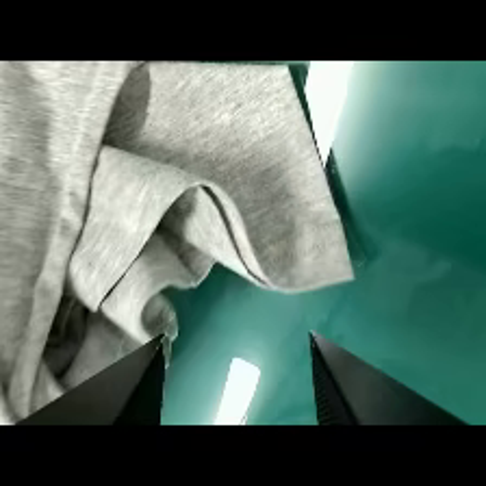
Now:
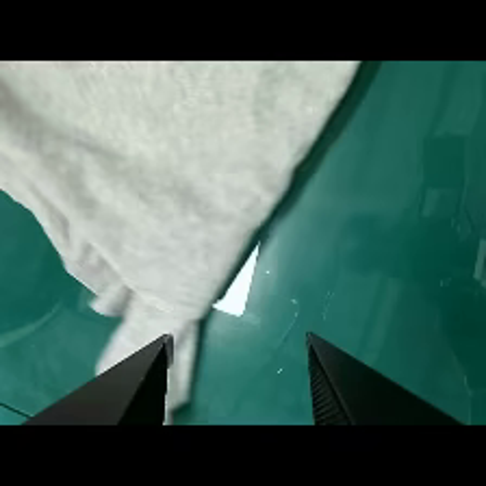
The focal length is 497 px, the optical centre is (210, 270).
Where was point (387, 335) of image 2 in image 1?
out of view
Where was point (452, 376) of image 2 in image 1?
out of view
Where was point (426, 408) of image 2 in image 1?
on the gripper
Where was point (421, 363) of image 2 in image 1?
out of view
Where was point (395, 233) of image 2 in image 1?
out of view
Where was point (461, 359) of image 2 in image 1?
out of view
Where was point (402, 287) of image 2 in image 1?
out of view
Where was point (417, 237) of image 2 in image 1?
out of view
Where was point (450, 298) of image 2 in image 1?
out of view
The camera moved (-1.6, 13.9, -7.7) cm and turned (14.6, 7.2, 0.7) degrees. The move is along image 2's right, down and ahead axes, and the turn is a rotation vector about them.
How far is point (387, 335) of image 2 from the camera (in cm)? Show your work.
In image 1: out of view, so can't triangulate
Depth by eye: about 27.0 cm
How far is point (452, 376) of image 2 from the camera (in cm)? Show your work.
In image 1: out of view, so can't triangulate
Depth by eye: about 26.2 cm
